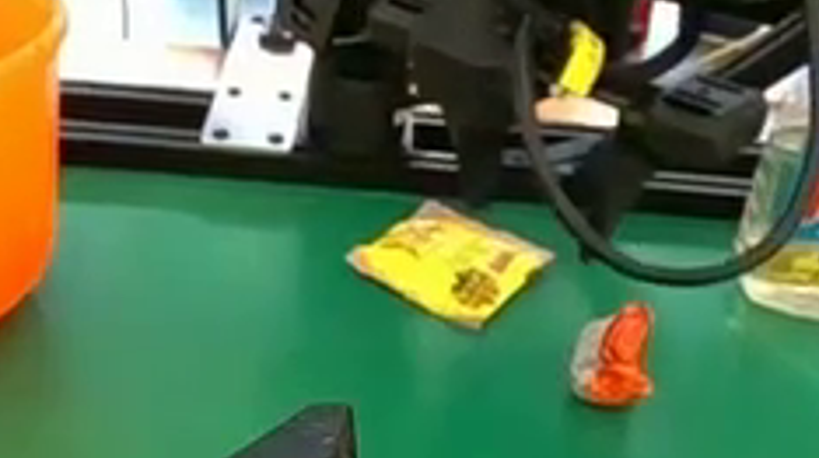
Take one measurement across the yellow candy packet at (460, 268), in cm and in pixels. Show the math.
Real size ~ 7.6 cm
Endpoints: (382, 234), (514, 293)
Size in the image = sqrt((514 - 382)**2 + (293 - 234)**2) = 145 px
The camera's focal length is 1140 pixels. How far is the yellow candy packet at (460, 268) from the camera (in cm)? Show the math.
Depth = focal length * real size / size in the image = 1140 * 7.6 / 145 = 59.8 cm
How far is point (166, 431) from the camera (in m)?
0.455
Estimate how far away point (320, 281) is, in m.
0.554
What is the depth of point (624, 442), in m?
0.485
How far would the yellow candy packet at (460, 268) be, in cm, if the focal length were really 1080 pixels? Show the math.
Depth = focal length * real size / size in the image = 1080 * 7.6 / 145 = 56.6 cm
